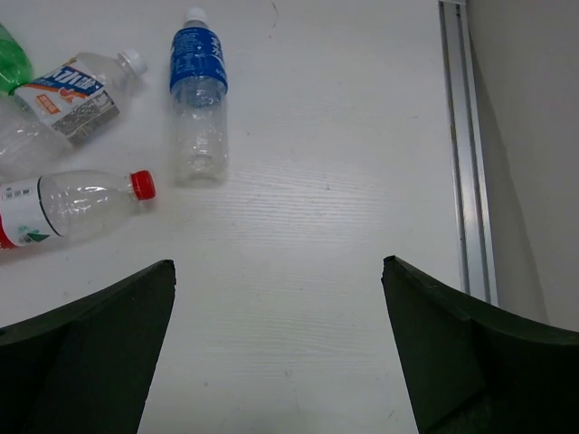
> Tell me the along-axis distance from the gripper's tips to the white-capped bottle at [197, 86]. Measure in inches.
Measured along the approach axis, the fingertips are short of the white-capped bottle at [197, 86] by 11.6 inches.
> How far does the blue-and-white label at [195, 53] sit to either side of the jaws, in inches?
The off-center distance of the blue-and-white label at [195, 53] from the gripper centerline is 4.0 inches to the left.
> how far do I still have to push forward to be even with the white cap at [131, 56]
Measure in inches.
Counting only the direction the gripper points, the white cap at [131, 56] is ahead of the jaw tips by 12.8 inches.
> If the end effector travels 20 inches straight along where it's pointed, does it stop short of the blue-and-white label at [195, 53]? (yes/no)
No.
> How far ahead along the tool axis is the green bottle at [14, 63] from the TCP, in inches?
Only counting the approach direction, the green bottle at [14, 63] is forward of the fingertip plane by 12.1 inches.
> Is the target, the white cap at [131, 56], left or right of where the fingers are?
To reach the white cap at [131, 56], the hand has to go left.
